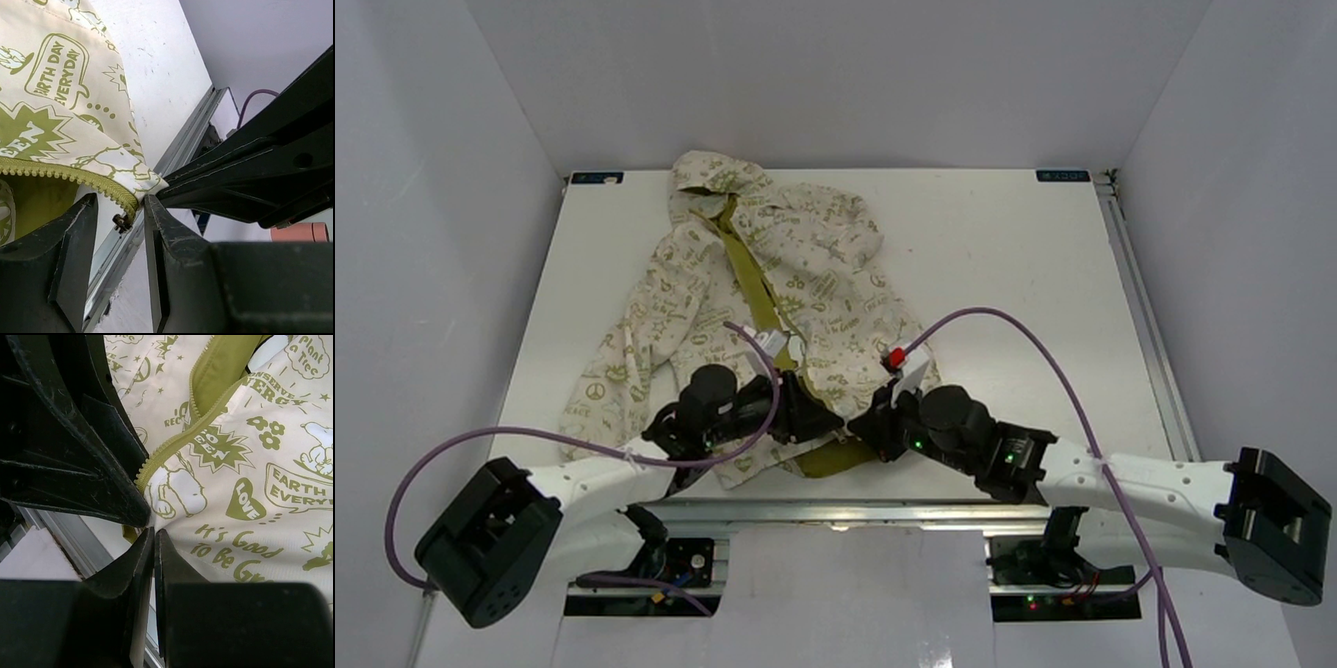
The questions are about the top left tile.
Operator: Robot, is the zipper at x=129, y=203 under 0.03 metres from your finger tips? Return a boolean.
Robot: true
